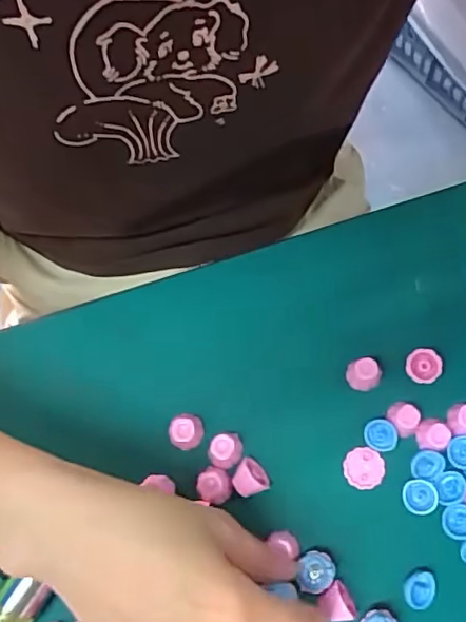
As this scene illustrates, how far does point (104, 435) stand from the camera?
13.95 inches

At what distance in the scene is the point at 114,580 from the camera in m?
0.246

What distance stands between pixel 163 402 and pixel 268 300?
0.099 meters

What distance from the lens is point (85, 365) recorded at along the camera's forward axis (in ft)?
1.242

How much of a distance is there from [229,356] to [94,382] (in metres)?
0.085

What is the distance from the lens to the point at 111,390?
37.2 centimetres

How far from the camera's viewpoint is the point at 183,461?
0.353 metres

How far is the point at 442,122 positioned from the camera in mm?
1229

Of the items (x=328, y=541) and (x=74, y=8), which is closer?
(x=74, y=8)

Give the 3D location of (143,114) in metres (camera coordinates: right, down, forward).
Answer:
(-0.042, -0.094, 0.291)

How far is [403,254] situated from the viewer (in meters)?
0.384

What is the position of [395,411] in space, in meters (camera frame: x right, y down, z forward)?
(0.096, 0.059, 0.339)

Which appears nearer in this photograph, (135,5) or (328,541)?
(135,5)

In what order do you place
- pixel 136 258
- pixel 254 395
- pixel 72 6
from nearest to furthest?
pixel 72 6 < pixel 254 395 < pixel 136 258

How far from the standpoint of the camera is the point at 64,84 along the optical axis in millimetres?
256

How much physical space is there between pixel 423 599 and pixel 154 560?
159 millimetres

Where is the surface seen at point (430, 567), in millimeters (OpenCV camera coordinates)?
(111, 144, 319)

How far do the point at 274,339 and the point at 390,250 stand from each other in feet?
0.323

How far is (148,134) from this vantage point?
1.001ft

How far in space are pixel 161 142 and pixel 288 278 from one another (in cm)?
13.9

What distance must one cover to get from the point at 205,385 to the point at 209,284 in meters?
0.077

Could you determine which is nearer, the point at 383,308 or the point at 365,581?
the point at 365,581

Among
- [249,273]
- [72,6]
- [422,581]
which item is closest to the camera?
[72,6]
